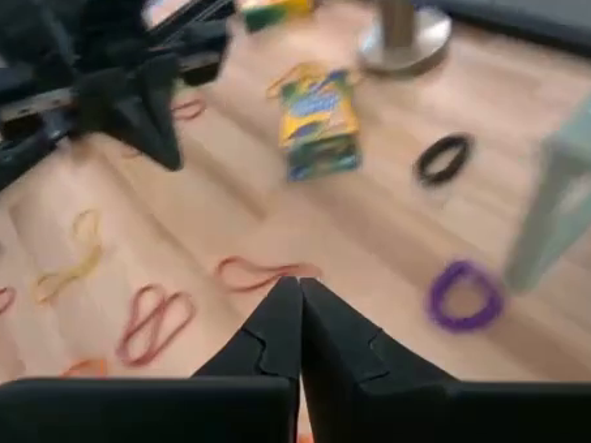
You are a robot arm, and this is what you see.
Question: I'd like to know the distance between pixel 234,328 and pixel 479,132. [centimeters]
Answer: About 28.0 centimeters.

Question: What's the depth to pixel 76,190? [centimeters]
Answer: About 49.6 centimeters.

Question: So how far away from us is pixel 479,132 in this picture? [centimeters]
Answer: About 39.5 centimeters.

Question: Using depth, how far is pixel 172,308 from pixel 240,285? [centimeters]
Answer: About 6.6 centimeters.

